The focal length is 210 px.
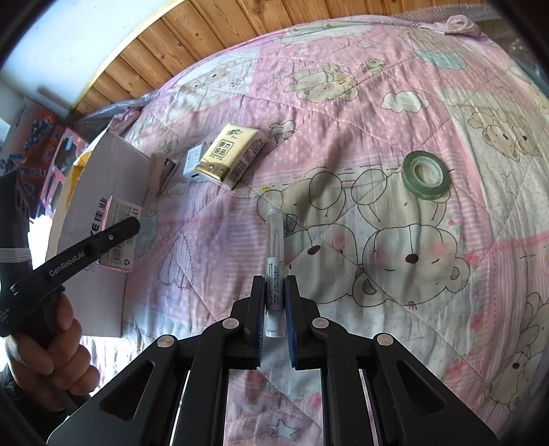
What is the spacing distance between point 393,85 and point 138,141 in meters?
0.539

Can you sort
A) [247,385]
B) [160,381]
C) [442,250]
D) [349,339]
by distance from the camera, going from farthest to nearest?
[247,385] > [442,250] > [349,339] > [160,381]

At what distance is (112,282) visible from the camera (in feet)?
0.799

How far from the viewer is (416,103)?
0.585 feet

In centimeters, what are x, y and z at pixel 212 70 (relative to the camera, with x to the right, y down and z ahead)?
(-14.3, -38.1, 39.6)

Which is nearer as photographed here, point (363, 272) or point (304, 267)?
point (363, 272)

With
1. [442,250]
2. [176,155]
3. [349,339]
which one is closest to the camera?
[349,339]

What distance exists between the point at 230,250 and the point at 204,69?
49.1 cm

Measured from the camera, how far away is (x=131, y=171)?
0.919ft

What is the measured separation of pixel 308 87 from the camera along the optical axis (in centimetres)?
25.0

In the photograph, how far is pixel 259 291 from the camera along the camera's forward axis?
0.351ft

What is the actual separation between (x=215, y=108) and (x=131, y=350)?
16.34 inches

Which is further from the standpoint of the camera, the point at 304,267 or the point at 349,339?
the point at 304,267

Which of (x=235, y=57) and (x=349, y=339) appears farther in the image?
(x=235, y=57)

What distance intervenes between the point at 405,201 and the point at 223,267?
18.2 centimetres

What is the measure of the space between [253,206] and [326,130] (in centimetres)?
11.7

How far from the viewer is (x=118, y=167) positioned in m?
0.256

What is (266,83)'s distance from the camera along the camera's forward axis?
0.950 ft

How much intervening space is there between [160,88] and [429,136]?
0.700m

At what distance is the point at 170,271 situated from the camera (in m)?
0.234

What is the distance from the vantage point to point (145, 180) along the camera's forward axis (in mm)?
311

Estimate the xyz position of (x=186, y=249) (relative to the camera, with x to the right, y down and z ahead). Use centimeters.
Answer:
(-10.0, 2.6, 23.4)

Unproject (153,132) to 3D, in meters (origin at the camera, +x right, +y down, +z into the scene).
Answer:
(-0.268, -0.215, 0.391)
